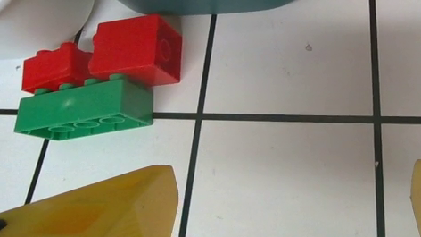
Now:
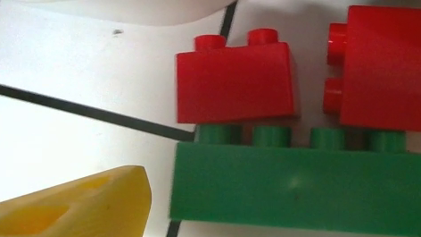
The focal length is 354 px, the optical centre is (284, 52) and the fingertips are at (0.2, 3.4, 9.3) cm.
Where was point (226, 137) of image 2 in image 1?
[45, 92]
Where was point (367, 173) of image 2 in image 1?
[98, 91]
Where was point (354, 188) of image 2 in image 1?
[92, 99]
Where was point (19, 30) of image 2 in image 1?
out of view
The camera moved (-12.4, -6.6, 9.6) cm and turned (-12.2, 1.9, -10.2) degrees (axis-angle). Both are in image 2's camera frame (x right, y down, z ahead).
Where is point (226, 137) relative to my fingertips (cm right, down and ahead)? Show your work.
Match in image 1: (45, 92)
Lens distortion: small
With the camera's turn undone = (45, 92) rotated by (12.2, -1.9, 10.2) degrees = (28, -29)
Parallax in x = 28 − 226 = -198 px
Pixels from centre = 28 − 284 = -256 px
Depth = (focal length × move right − pixels from centre × move ahead) ÷ parallax = (354 × (-12.4) − (-256) × 9.6) ÷ (-198) = (-4389.6 − (-2457.6)) ÷ (-198) = -1932 ÷ (-198) = 9.8 cm
Right of the camera = (x − centre x) × depth ÷ focal length = (226 − 284) × 9.8 ÷ 354 = -1.6 cm
Down from the camera = (y − centre y) × depth ÷ focal length = (137 − 52) × 9.8 ÷ 354 = 2.4 cm
Offset = (right, down, depth) − fingertips = (-1.6, 2.4, 9.8) − (0.2, 3.4, 9.3) = (-1.8, -1.0, 0.5) cm
Would the fingertips close on that exact spot? maybe
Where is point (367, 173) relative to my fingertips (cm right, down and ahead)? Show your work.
Match in image 1: (98, 91)
Lens distortion: small
With the camera's turn undone = (98, 91) rotated by (12.2, -1.9, 10.2) degrees = (84, -20)
Parallax in x = 84 − 367 = -283 px
Pixels from centre = 84 − 284 = -200 px
Depth = (focal length × move right − pixels from centre × move ahead) ÷ parallax = (354 × (-12.4) − (-200) × 9.6) ÷ (-283) = (-4389.6 − (-1920)) ÷ (-283) = -2469.6 ÷ (-283) = 8.7 cm
Right of the camera = (x − centre x) × depth ÷ focal length = (367 − 284) × 8.7 ÷ 354 = 2.0 cm
Down from the camera = (y − centre y) × depth ÷ focal length = (173 − 52) × 8.7 ÷ 354 = 3.0 cm
Offset = (right, down, depth) − fingertips = (2.0, 3.0, 8.7) − (0.2, 3.4, 9.3) = (1.8, -0.4, -0.6) cm
Would the fingertips close on that exact spot? yes
